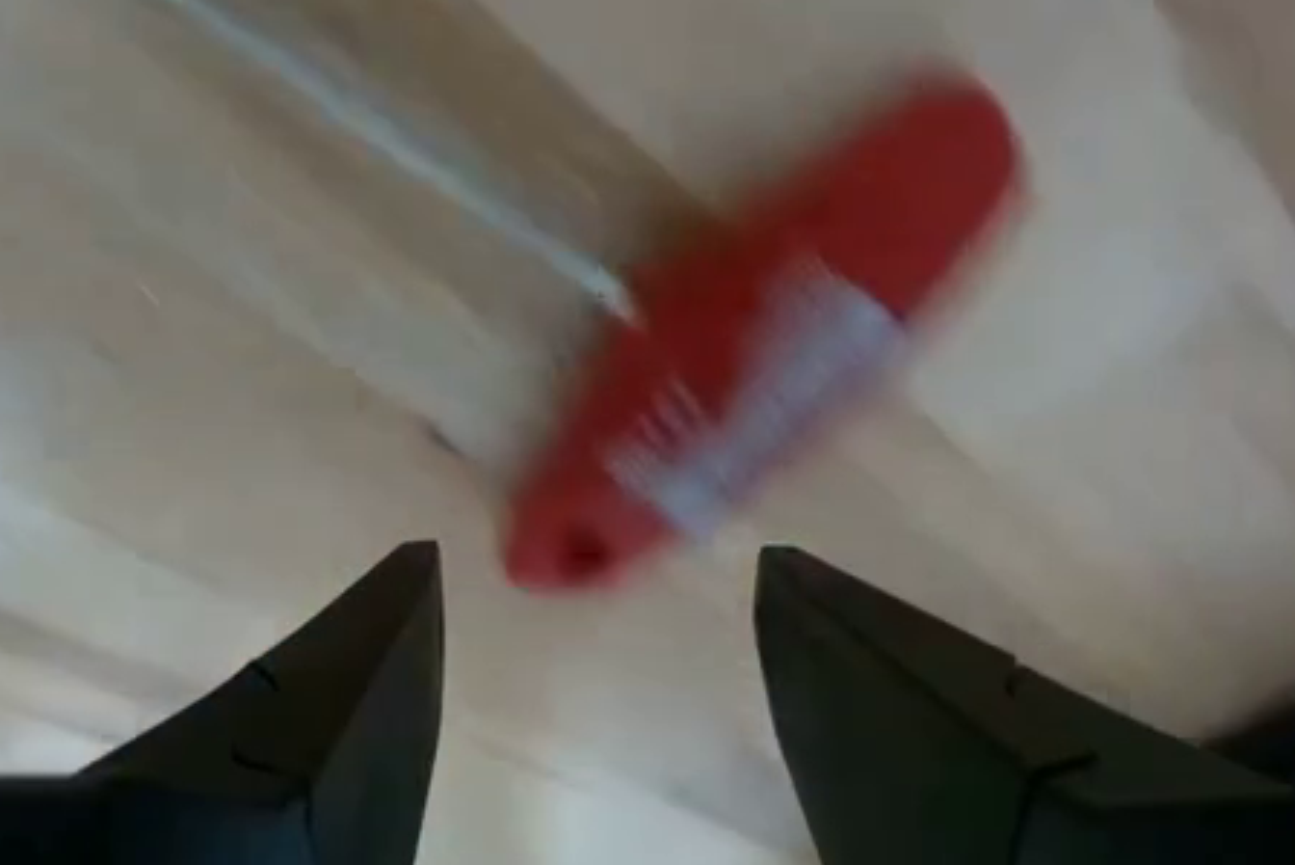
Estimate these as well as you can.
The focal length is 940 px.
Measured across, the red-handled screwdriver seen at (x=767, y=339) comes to 30 mm.
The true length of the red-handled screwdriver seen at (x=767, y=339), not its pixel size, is 82 mm.
